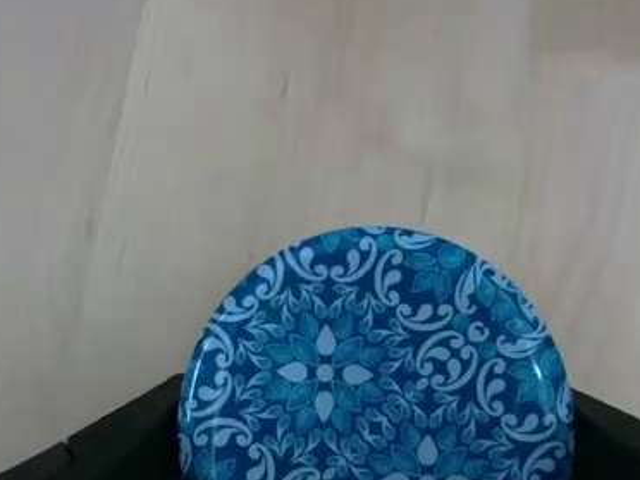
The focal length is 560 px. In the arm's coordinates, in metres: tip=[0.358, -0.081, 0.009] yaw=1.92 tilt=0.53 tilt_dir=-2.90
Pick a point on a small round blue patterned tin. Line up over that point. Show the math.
Small round blue patterned tin: at (377, 420)
Spot straight below the gripper: (361, 400)
Offset right in the picture: about -0.001 m
Offset up in the picture: about -0.004 m
Picture right, in the arm's axes = (cos(yaw), sin(yaw)) = (cos(1.92), sin(1.92)) = (-0.342, 0.940)
Picture up, in the arm's axes = (-sin(yaw), cos(yaw)) = (-0.940, -0.342)
Move = offset right * picture right + offset up * picture up = -0.001 * (-0.342, 0.940) + (-0.004) * (-0.940, -0.342) = (0.004, 0.000) m
Target = tip + move = (0.358, -0.081) + (0.004, 0.000) = (0.362, -0.081) m
Length of the move = sqrt(0.004^2 + 0.000^2) = 0.004 m
Lined up to begin with (within 0.02 m)? 0.004 < 0.02, so yes
